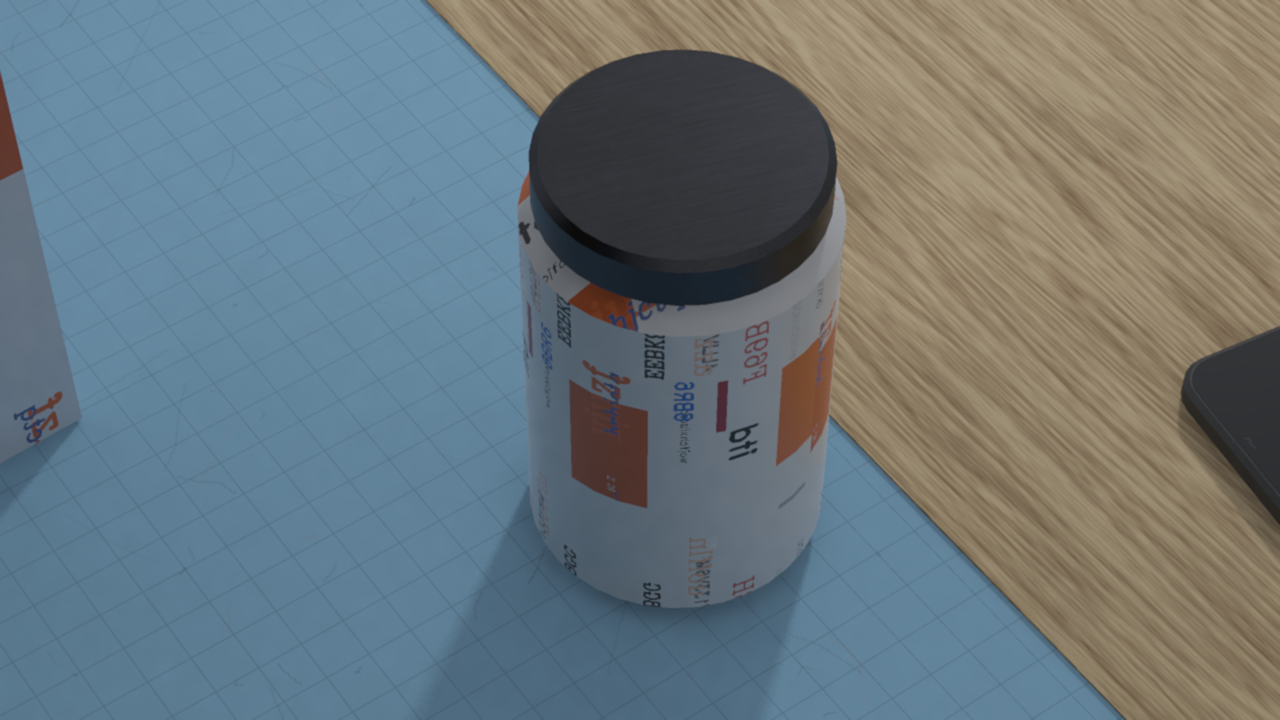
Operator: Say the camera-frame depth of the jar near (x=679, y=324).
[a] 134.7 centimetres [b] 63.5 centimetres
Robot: [b] 63.5 centimetres
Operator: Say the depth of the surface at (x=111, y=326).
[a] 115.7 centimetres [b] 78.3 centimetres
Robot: [b] 78.3 centimetres
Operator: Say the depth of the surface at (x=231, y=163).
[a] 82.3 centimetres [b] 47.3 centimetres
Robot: [a] 82.3 centimetres
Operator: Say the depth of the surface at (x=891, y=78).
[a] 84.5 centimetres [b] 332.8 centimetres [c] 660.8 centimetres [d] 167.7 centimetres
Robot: [a] 84.5 centimetres
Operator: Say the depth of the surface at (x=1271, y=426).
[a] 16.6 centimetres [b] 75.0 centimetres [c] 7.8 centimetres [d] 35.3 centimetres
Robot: [b] 75.0 centimetres
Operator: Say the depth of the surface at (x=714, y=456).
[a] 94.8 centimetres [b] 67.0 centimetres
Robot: [b] 67.0 centimetres
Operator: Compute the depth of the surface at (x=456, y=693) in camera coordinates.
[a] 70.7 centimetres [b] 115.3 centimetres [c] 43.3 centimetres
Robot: [a] 70.7 centimetres
